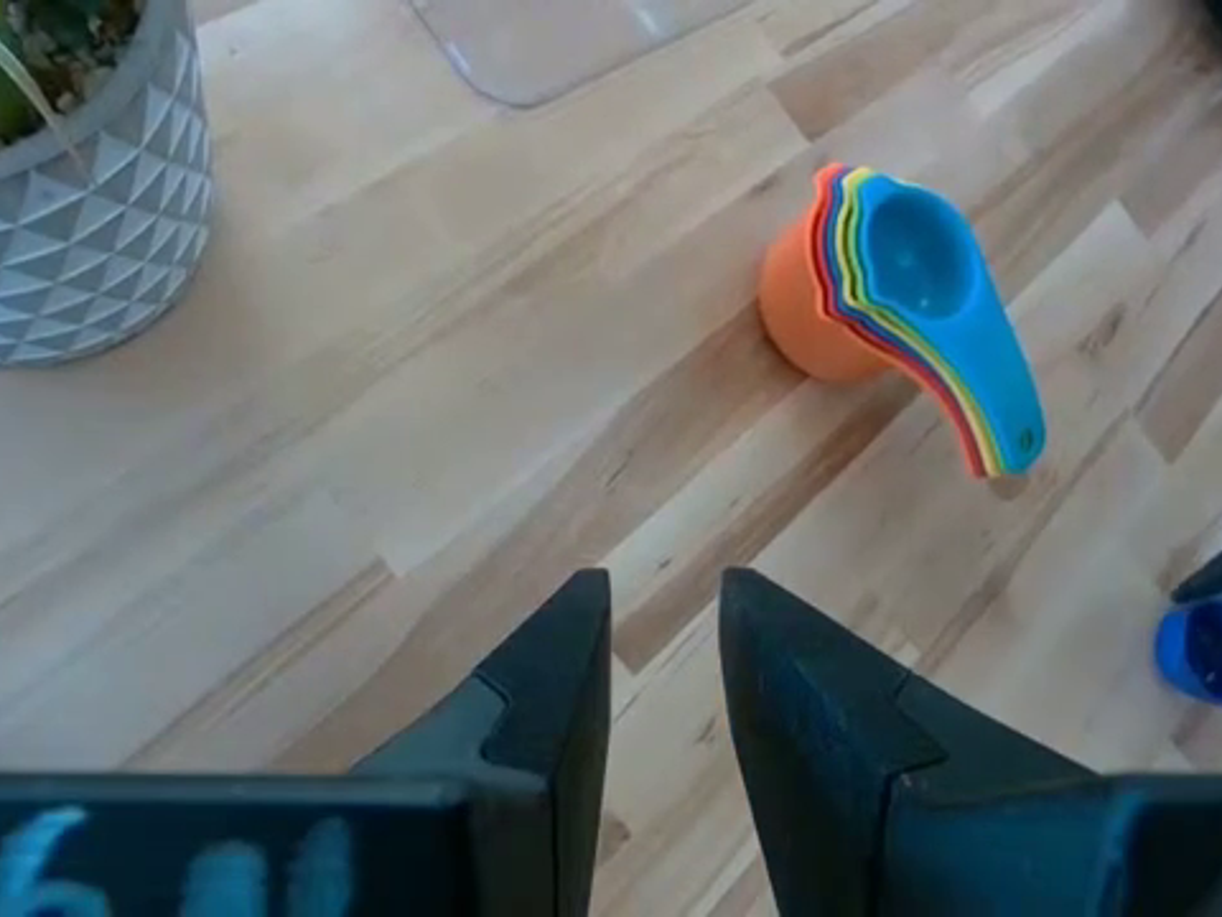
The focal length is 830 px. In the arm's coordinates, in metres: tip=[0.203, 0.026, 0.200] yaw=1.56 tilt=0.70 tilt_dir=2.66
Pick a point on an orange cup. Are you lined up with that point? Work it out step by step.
Orange cup: at (823, 347)
Where the gripper would land if lowered vertically: (423, 660)
Gap right in the image ~ 0.158 m
Gap up in the image ~ 0.132 m
Image right, in the arm's axes = (cos(yaw), sin(yaw)) = (cos(1.56), sin(1.56)) = (0.011, 1.000)
Image up, in the arm's axes = (-sin(yaw), cos(yaw)) = (-1.000, 0.011)
Move = gap right * image right + gap up * image up = 0.158 * (0.011, 1.000) + 0.132 * (-1.000, 0.011) = (-0.130, 0.159) m
Target = tip + move = (0.203, 0.026) + (-0.130, 0.159) = (0.073, 0.185) m
Distance to move = sqrt((-0.130)**2 + 0.159**2) = 0.205 m
Lined up (within 0.02 m)? 0.205 >= 0.02, so no
